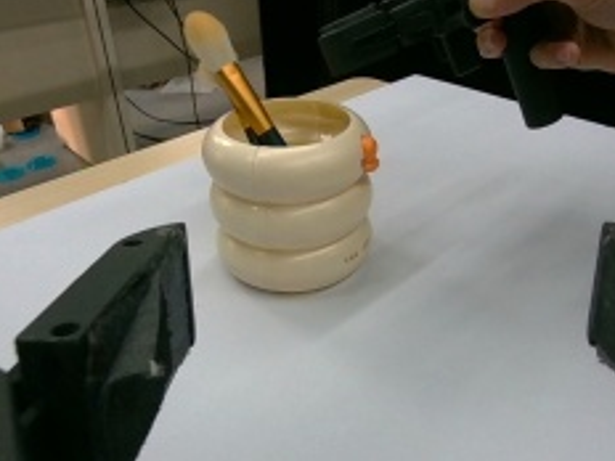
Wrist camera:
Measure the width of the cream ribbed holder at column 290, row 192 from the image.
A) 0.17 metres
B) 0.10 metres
B
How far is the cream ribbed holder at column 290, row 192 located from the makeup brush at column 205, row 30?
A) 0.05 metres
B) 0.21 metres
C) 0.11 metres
C
